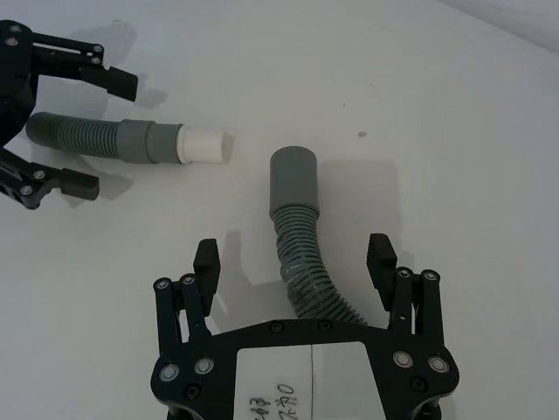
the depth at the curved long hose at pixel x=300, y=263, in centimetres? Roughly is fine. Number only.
14
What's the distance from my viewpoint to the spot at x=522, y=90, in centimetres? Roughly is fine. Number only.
20
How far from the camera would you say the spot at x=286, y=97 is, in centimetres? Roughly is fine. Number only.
22
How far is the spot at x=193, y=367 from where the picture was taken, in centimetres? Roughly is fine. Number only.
10
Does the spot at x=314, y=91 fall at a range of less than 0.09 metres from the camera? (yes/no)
no
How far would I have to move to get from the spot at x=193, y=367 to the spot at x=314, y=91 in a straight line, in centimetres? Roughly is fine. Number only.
17
